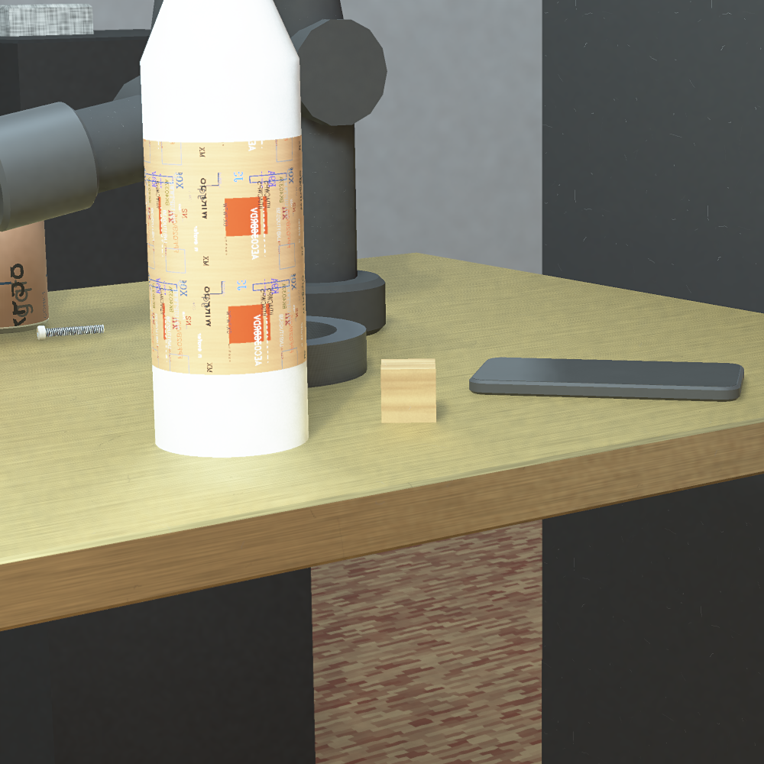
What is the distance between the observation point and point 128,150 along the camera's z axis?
116.5cm

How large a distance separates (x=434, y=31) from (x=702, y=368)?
348.2cm

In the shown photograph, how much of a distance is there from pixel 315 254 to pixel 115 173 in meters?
0.146

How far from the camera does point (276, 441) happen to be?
940mm

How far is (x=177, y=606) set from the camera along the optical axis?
2534 mm

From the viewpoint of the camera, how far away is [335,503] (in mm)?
857

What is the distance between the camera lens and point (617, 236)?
5.410ft

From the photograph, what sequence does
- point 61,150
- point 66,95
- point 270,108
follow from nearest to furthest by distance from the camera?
point 270,108
point 61,150
point 66,95

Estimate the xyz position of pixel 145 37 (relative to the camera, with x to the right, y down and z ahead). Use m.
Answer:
(-0.289, -0.420, 2.385)

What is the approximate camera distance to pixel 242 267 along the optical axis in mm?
917

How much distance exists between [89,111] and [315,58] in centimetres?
14.4

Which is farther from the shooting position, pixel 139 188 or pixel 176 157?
pixel 139 188

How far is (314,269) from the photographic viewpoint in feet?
4.082

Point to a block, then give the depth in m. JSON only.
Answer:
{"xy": [408, 390], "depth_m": 0.998}

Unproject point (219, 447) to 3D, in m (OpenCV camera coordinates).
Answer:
(-0.078, 0.031, 0.933)

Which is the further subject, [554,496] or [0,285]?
[0,285]

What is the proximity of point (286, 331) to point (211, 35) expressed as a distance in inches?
5.66

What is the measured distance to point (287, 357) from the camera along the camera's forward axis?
938mm
